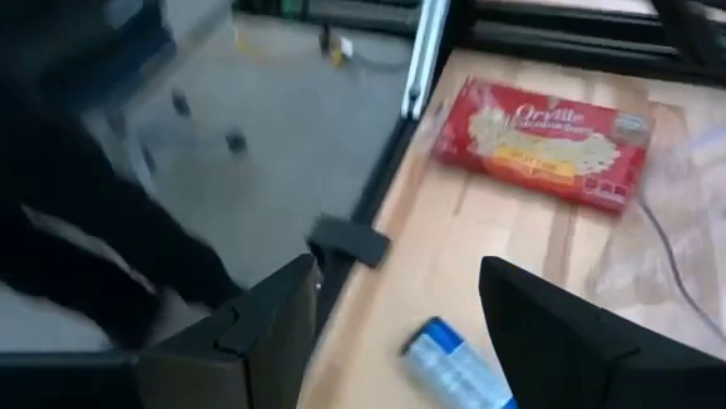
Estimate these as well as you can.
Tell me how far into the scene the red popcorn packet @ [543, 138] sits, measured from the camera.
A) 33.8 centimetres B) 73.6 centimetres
A)
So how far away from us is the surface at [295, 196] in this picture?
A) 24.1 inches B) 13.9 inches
B)
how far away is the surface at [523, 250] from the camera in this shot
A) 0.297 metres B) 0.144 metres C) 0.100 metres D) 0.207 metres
A)
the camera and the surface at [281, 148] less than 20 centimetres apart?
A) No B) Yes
A)
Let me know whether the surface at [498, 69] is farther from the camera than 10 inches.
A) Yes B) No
A)
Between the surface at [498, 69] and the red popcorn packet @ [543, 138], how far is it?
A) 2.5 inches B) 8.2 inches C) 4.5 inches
C)
